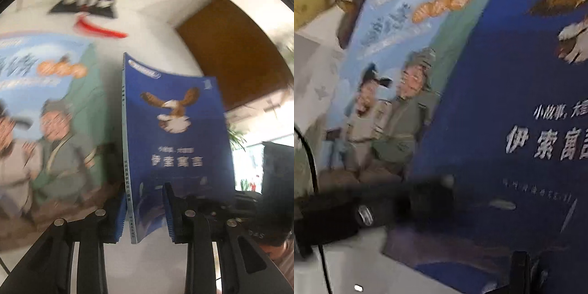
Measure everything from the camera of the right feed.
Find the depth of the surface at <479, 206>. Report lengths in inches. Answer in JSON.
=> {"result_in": 6.1}
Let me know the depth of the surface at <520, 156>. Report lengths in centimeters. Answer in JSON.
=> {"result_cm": 14.1}
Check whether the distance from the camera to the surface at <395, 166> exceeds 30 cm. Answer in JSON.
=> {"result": false}
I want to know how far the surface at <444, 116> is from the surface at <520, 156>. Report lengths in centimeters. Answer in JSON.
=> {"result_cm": 6.6}
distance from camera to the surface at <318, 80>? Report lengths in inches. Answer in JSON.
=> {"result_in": 26.1}
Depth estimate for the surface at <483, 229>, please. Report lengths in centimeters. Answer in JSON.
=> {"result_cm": 15.0}
